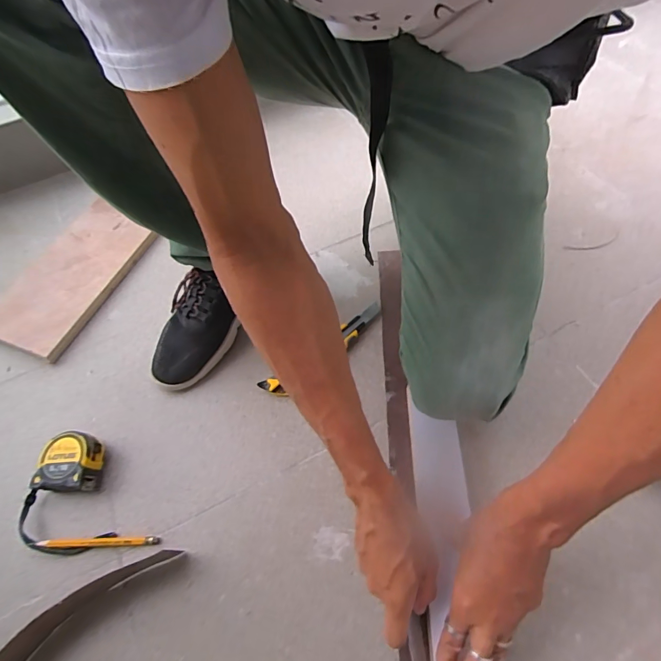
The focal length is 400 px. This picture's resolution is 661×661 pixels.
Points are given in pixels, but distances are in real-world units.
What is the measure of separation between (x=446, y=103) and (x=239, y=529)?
49.4 cm

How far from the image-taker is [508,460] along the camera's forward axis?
0.469 meters

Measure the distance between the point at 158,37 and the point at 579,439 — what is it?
1.064 feet

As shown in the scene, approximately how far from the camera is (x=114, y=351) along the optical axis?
1.942ft

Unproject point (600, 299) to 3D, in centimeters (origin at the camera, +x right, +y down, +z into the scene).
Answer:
(39.2, -4.5, 58.0)

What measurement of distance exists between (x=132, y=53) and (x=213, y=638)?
1.602ft

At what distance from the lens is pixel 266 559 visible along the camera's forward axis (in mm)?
434

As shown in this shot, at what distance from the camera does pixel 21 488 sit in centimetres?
50.4

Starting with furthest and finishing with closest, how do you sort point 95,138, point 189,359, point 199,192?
point 189,359, point 95,138, point 199,192

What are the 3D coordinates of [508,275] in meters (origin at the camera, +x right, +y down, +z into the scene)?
(0.171, -0.053, 0.384)

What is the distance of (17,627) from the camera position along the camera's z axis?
427 mm

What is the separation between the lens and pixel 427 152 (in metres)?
0.395

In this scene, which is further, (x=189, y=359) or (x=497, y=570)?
(x=189, y=359)

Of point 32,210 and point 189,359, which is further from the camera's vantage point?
point 32,210

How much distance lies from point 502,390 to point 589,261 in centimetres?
35.6

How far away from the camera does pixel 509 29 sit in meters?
0.285

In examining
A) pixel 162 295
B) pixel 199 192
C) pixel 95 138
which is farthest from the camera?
pixel 162 295

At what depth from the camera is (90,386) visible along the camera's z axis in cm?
55.9

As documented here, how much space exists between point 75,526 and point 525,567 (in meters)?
0.489

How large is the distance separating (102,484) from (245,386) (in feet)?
0.675

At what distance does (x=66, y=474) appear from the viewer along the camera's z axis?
45.8 centimetres

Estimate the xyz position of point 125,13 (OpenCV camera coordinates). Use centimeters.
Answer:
(-9.3, -14.4, 18.1)

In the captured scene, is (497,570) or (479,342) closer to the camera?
(497,570)
